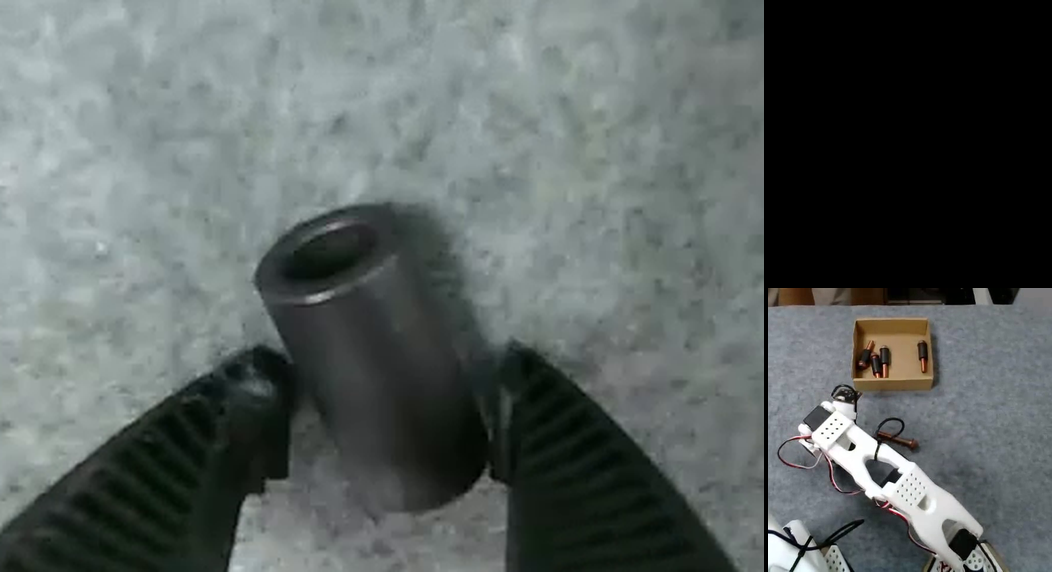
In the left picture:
1. The sleeve seen at <363, 312> from point <748, 245>, distance?
49 mm.
2. i need the depth for point <748, 245>
115 mm.
3. Looking from the camera, how much further away is point <714, 414> than the sleeve seen at <363, 312>?
29 mm.
4. Quick one: depth of point <511, 288>?
116 mm.
5. What is the depth value of point <233, 392>?
114 mm.
6. How much is the distance from point <499, 164> to point <233, 392>?
43 mm.
7. So how far away from us is point <665, 190> in this picture?
109 mm.
